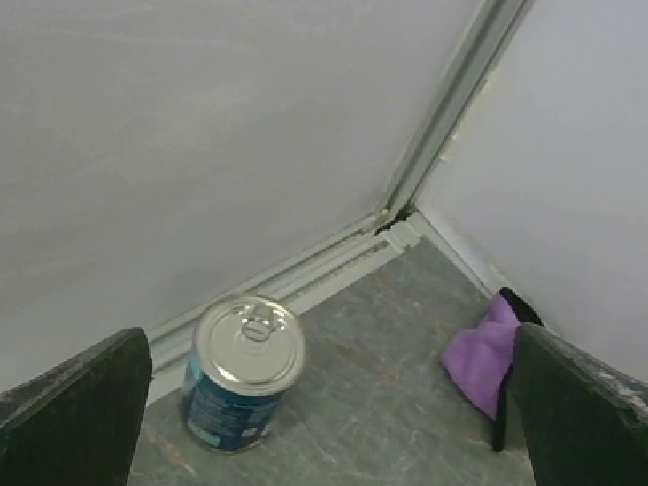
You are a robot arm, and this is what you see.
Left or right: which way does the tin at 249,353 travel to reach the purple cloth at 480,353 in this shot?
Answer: right
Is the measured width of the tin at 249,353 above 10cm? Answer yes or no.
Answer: no
